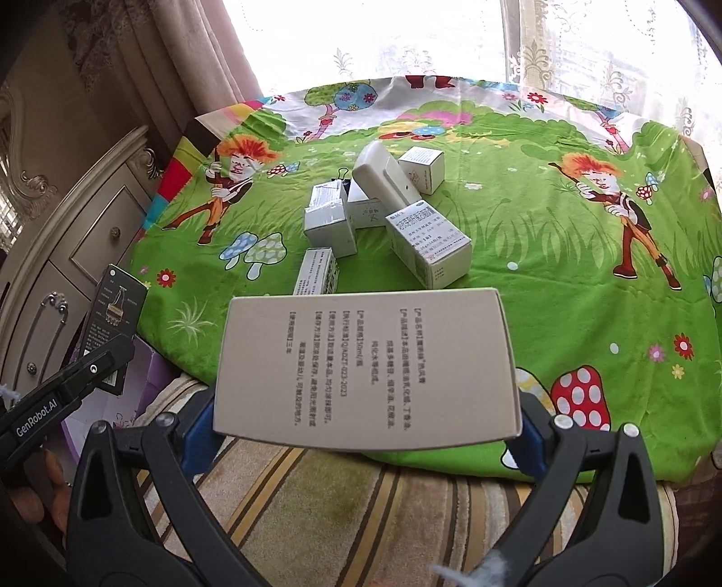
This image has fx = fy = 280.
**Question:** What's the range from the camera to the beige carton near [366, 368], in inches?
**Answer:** 3.1

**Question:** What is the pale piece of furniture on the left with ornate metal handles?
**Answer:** A dresser with drawers

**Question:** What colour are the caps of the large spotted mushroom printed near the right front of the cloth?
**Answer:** The large mushroom's cap is red with white spots.

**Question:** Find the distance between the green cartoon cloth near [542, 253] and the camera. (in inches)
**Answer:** 8.7

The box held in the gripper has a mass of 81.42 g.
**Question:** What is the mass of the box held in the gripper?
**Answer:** The box held in the gripper has a mass of 81.42 g.

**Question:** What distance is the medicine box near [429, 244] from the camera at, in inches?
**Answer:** 8.0

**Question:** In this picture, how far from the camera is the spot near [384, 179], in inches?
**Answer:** 9.6

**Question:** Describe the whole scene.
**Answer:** A gripper holds a pale box printed with dark text in front of a bright green cartoon cloth. Several small white boxes and a smooth white object sit on the cloth, with a bright curtained window behind. A dresser with ornate handles stands to the left, and striped fabric is visible at the bottom.

